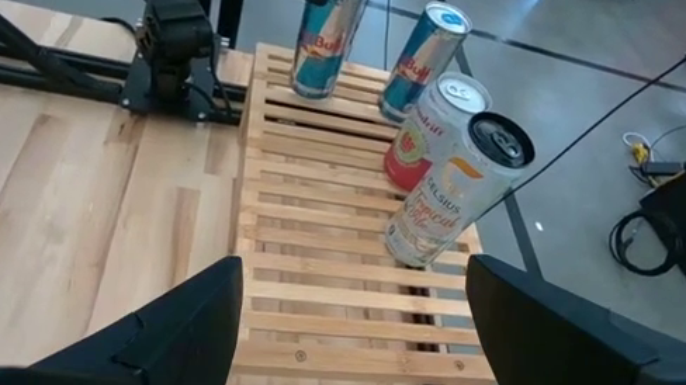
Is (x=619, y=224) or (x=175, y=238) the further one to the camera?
(x=619, y=224)

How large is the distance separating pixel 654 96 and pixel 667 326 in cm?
192.7

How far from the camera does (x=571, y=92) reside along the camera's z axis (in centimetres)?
288.2

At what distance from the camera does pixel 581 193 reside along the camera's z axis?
2.316m

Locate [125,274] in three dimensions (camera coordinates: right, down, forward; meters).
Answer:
(-0.252, 0.095, 0.512)

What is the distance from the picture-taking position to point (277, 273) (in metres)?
0.394

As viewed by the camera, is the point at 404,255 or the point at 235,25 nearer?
the point at 404,255

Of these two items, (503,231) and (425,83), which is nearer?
(425,83)

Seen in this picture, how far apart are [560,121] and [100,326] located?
2.681m

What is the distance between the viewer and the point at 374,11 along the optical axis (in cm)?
269.8

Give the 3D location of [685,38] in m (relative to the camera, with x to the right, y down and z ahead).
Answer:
(2.951, -1.329, 4.084)

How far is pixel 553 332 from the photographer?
76 mm

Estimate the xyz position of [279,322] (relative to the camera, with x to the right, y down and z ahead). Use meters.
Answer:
(-0.052, 0.106, 0.367)

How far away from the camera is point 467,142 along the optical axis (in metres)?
0.336

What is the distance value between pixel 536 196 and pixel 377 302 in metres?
1.992

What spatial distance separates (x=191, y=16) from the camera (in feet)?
1.848

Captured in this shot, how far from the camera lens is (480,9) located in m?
3.181

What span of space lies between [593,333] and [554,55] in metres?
3.483

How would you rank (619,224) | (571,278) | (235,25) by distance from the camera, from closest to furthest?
(235,25)
(571,278)
(619,224)

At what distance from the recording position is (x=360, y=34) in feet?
8.202

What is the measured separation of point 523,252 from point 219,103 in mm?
1620

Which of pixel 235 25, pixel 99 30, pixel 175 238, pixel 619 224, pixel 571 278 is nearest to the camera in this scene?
pixel 175 238

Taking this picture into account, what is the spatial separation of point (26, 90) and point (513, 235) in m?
1.835
